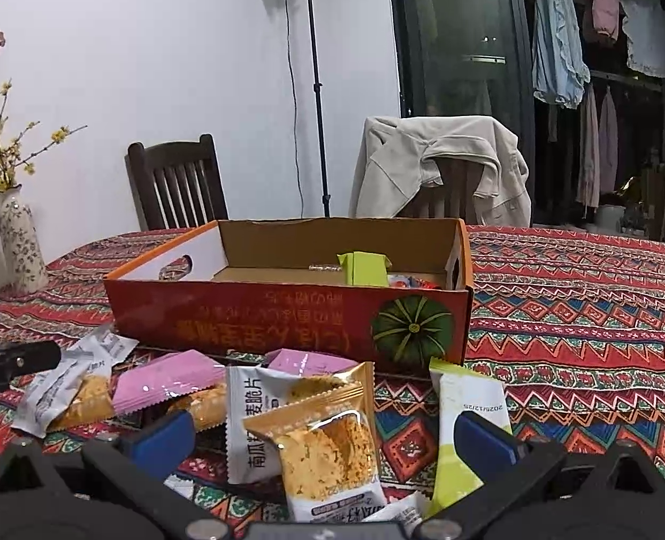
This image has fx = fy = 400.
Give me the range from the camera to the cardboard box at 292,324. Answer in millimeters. 295 mm
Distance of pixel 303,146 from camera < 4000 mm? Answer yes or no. yes
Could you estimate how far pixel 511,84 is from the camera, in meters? 1.769 m
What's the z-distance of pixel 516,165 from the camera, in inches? 43.4 in
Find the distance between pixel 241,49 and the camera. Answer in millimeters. 1470 mm
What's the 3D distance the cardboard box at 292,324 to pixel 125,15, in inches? 43.8 in
